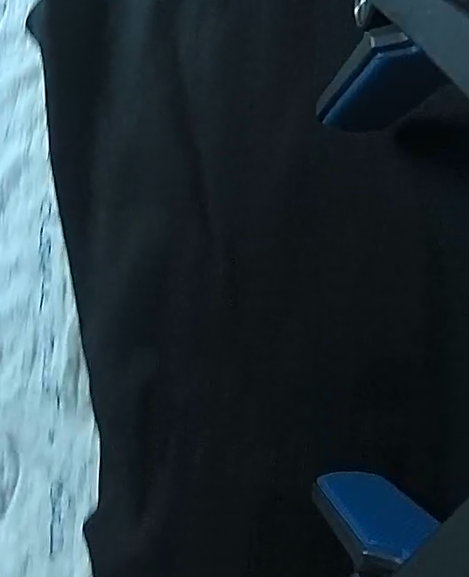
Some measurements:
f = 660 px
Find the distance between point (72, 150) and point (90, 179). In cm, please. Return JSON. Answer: {"result_cm": 1.4}
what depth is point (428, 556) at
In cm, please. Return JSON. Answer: {"result_cm": 7.9}
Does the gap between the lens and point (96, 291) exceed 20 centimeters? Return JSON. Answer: {"result": true}
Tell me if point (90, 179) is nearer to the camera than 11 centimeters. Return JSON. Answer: {"result": false}
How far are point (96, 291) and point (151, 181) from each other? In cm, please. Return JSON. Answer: {"result_cm": 4.9}
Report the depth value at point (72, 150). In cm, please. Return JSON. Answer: {"result_cm": 25.3}
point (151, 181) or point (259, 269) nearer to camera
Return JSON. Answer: {"result": "point (259, 269)"}
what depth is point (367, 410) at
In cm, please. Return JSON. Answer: {"result_cm": 17.2}
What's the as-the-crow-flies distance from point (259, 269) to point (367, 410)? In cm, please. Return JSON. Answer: {"result_cm": 5.2}
